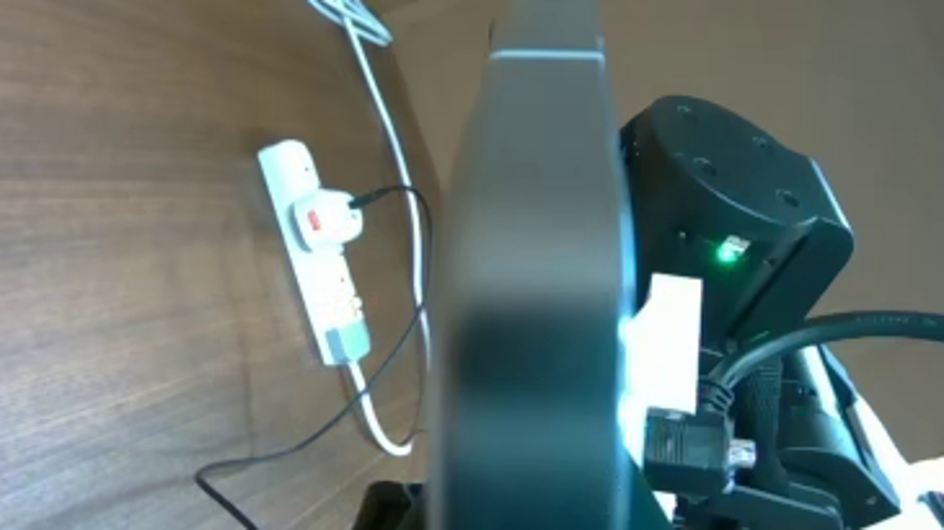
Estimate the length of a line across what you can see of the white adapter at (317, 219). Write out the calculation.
Real span: about 20.2 cm
Edge pixels: (293, 141), (361, 355)
Apparent span = sqrt((361 - 293)^2 + (355 - 141)^2) = 225 px
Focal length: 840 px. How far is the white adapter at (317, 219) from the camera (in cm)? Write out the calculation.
Depth = focal length * real span / apparent span = 840 * 20.2 / 225 = 75.4 cm
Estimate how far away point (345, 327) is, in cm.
74.2
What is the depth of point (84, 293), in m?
0.51
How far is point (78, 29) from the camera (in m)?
0.58
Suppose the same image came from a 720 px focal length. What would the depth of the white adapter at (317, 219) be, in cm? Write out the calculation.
Depth = focal length * real span / apparent span = 720 * 20.2 / 225 = 64.6 cm
